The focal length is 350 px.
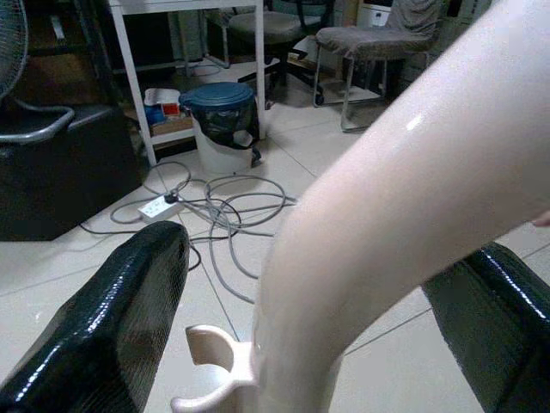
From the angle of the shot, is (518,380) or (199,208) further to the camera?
(199,208)

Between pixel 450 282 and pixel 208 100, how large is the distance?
1.211m

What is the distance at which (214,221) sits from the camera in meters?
1.157

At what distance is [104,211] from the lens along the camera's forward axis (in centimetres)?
122.4

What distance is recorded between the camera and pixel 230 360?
9.6 centimetres

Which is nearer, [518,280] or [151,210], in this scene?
[518,280]

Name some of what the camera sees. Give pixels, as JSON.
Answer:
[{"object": "handle", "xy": [404, 181]}]

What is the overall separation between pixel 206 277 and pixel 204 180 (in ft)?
1.658

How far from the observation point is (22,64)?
88.4cm

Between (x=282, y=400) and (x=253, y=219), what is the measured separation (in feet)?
3.509

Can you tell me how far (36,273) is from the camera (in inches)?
39.02

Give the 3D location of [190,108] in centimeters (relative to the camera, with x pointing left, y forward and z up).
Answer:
(29.5, 121.4, 33.2)

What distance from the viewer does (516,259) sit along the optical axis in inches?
2.89

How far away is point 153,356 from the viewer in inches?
3.04

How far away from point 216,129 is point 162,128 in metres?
0.353

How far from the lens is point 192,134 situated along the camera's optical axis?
1487 millimetres

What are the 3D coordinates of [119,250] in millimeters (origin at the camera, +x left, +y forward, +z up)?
(35, 78, -10)

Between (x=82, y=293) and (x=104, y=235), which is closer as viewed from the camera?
(x=82, y=293)
